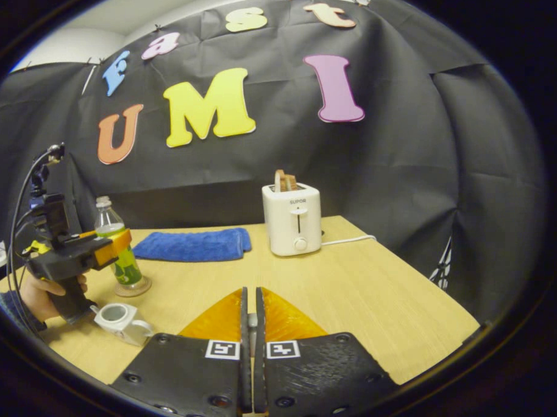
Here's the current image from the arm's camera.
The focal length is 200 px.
Query: Which is farther out, the towel near [220, 245] or the toaster near [290, 206]?
Result: The towel is deeper.
Query: What depth does the camera see the round coaster near [122, 291] at? No need to be exact.
Result: Approximately 30 centimetres.
Query: How wide is the toaster near [290, 206] where the fingers would close on it? No need to be exact.
Result: About 12 centimetres.
